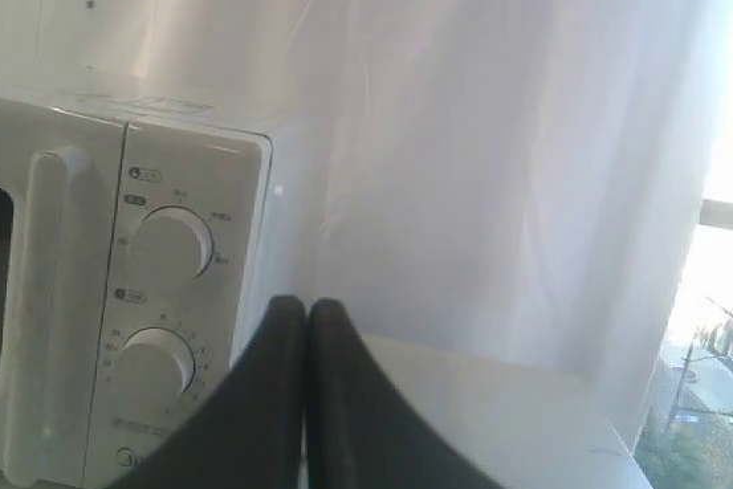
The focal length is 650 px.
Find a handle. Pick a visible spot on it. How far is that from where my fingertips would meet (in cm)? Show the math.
Where the fingertips would meet: at (304, 347), depth ~ 12.0 cm
Handle: at (53, 168), depth ~ 35.6 cm
Forward = object depth - fingertip depth = 35.6 - 12.0 = 23.6 cm
Right of the fingertips ~ -13.7 cm
Down from the fingertips ~ -3.5 cm
Straight-line distance = sqrt(forward**2 + right**2 + down**2) = sqrt(23.6**2 + (-13.7)**2 + (-3.5)**2) = 27.5 cm
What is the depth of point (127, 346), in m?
0.388
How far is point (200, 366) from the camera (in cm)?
40.1
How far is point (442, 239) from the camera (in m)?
0.829
